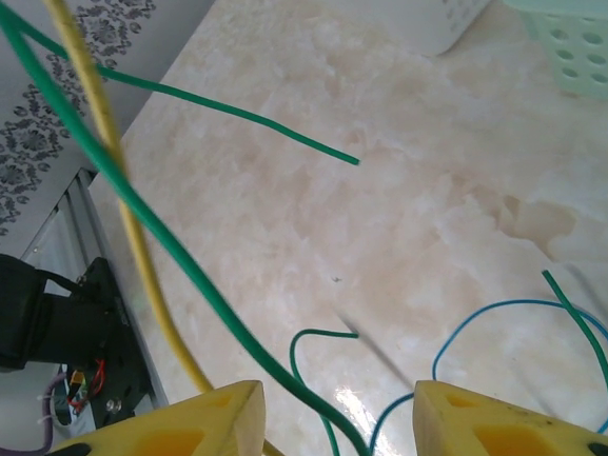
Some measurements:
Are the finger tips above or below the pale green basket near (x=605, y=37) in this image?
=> below
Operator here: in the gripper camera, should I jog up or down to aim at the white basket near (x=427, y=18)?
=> up
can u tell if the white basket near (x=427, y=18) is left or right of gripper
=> right
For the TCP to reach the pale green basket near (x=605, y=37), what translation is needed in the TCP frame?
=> 111 millimeters to the right / 76 millimeters up / 121 millimeters forward
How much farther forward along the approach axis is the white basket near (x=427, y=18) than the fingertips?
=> 210 millimeters
